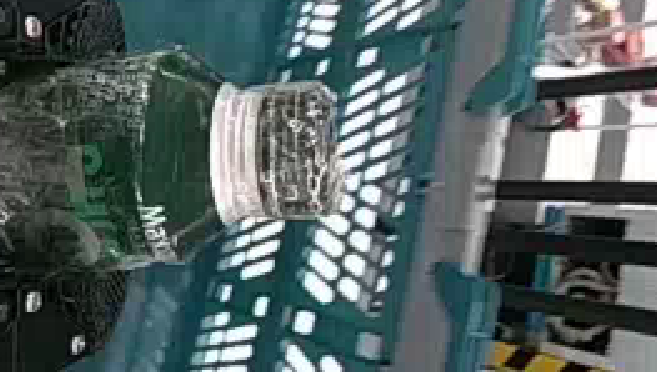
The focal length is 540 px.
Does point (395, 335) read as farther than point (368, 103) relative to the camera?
No

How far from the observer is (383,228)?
0.967ft

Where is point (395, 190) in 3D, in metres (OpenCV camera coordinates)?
(0.036, 0.002, 0.295)

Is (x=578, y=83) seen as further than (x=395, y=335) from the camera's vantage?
Yes

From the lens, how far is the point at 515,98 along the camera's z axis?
10.39 inches

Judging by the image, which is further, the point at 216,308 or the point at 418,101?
the point at 216,308

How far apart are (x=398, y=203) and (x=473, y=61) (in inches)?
3.28

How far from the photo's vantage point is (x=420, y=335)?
0.255m

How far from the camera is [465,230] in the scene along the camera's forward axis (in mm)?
254

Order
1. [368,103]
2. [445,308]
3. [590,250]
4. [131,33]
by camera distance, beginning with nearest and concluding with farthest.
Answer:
[445,308]
[368,103]
[131,33]
[590,250]

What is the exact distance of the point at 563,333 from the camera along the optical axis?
1939 millimetres

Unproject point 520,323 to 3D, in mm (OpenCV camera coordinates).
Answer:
(723, 516, 2070)

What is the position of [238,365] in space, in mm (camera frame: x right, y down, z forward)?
(-58, 116, 355)

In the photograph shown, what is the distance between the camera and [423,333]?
9.98 inches

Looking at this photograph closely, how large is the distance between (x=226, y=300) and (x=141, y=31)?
204 millimetres

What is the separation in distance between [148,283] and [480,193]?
25.3 cm

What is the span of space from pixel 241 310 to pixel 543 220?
1.901m

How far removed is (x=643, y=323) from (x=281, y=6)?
47.71 inches

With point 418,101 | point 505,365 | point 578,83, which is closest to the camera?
point 418,101

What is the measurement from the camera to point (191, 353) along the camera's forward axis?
1.328 ft

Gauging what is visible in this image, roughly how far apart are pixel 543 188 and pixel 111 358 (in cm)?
144.0

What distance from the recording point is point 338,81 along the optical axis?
36.3 cm

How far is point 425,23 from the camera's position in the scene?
1.029ft
